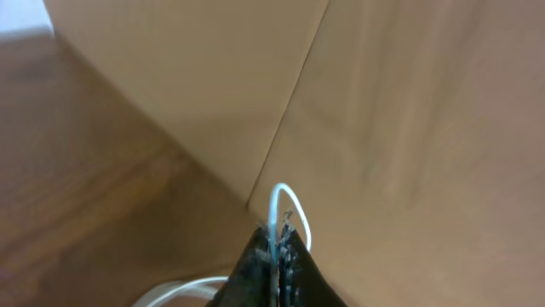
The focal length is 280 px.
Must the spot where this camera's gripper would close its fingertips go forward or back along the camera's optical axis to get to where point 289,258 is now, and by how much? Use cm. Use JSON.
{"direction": "back", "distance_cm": 2.6}

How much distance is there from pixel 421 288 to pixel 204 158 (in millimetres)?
255

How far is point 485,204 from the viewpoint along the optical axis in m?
0.169

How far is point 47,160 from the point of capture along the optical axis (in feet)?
0.959

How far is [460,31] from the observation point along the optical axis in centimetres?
13.7

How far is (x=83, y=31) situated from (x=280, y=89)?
0.320 m

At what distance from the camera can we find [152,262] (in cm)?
25.6

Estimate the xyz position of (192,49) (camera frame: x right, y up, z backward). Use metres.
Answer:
(-0.073, 0.096, -0.257)

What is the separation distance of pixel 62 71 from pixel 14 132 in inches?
4.85

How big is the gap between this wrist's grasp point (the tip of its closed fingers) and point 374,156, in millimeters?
133

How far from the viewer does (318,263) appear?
29.1 cm

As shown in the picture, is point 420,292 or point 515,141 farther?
point 420,292

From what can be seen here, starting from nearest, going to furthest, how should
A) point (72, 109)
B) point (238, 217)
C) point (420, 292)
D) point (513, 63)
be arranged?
point (513, 63), point (420, 292), point (238, 217), point (72, 109)

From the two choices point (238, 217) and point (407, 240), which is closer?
point (407, 240)

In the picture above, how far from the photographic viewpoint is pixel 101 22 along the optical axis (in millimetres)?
328

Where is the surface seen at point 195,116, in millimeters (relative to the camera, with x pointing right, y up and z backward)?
(-82, 39, -306)

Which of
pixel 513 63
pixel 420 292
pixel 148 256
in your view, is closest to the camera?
pixel 513 63

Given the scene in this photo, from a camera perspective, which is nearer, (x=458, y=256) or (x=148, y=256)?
(x=458, y=256)

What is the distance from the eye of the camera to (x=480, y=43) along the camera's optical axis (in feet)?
0.442

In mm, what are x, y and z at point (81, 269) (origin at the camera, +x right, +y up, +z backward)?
(-163, -101, -237)

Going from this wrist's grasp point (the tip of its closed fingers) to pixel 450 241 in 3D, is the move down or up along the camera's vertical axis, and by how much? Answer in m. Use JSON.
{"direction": "down", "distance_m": 0.029}

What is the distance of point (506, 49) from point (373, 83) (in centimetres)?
6.5

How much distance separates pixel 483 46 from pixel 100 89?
1.387ft

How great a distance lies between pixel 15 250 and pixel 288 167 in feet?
0.801

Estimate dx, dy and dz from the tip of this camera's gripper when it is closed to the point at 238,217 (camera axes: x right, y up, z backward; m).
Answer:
(-0.036, -0.039, -0.216)

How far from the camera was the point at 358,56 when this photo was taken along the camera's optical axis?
6.73 inches

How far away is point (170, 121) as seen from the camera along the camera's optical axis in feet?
1.129
